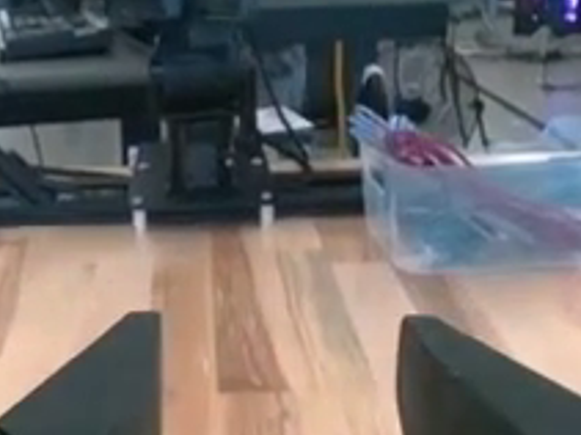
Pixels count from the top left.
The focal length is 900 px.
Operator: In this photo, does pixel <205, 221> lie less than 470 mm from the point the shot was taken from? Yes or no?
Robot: no
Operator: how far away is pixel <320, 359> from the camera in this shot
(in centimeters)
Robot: roughly 53.0 cm
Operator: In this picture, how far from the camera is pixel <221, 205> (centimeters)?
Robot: roughly 75.2 cm
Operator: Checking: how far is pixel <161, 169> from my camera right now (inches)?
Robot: roughly 31.4 in
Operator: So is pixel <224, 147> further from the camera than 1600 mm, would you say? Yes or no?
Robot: no
